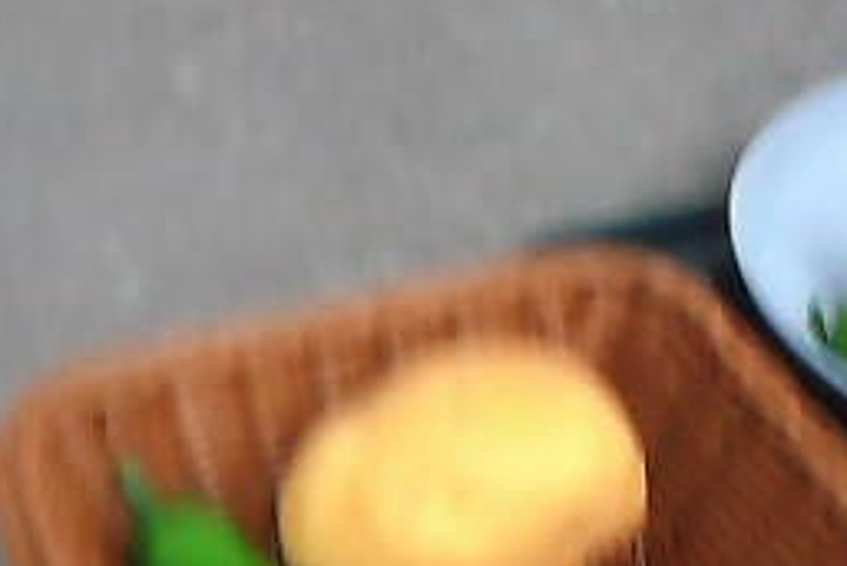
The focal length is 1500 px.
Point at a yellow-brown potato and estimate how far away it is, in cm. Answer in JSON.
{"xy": [454, 498], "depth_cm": 34.6}
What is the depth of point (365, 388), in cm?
40.2
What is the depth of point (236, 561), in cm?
35.9
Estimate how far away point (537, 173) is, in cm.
54.1
